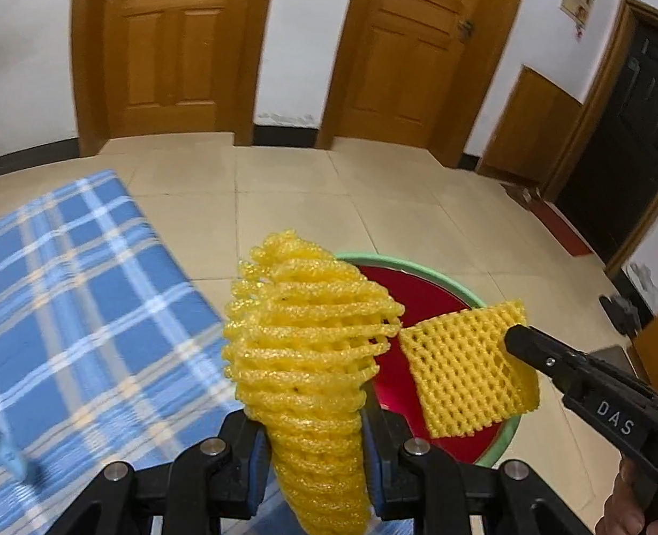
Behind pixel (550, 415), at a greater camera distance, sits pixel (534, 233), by 0.9 m.
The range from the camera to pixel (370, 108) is 1.9 m.
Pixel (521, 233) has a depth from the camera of 1.7 m.
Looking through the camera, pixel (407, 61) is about 1.7 m away.
